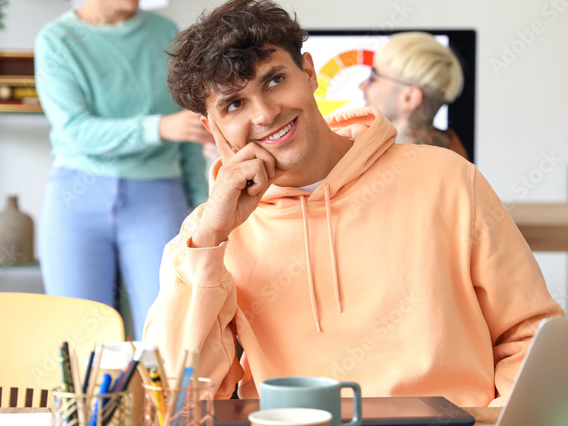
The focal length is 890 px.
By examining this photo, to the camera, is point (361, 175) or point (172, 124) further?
point (172, 124)

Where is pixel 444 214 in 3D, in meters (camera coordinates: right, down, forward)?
(0.25, 0.00, 1.36)

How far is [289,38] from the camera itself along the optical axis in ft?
4.49

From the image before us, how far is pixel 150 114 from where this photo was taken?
235 cm

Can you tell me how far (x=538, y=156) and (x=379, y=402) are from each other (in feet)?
10.4

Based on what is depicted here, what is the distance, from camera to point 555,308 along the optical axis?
1.29 metres

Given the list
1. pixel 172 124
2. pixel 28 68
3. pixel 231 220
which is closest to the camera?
pixel 231 220

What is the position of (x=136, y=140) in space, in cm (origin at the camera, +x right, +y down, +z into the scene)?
(-36, -18, 218)

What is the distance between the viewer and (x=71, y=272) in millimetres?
2211

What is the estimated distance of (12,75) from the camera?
3.67 meters

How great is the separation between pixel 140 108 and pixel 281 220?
3.47 ft

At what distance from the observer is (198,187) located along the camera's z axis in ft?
8.05

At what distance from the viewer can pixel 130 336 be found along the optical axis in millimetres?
3611

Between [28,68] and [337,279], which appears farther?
[28,68]

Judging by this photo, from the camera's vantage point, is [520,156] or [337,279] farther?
[520,156]

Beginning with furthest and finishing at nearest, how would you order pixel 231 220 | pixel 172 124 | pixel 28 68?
1. pixel 28 68
2. pixel 172 124
3. pixel 231 220

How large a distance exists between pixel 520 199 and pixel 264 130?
2.88 metres

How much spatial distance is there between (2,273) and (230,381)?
2912 millimetres

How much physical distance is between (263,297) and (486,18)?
2.94 metres

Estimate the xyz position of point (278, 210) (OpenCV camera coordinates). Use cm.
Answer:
(-1, 0, 139)

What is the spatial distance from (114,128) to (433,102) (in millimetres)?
926

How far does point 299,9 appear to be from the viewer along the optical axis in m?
3.98

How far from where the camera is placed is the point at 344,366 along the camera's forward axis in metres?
1.30
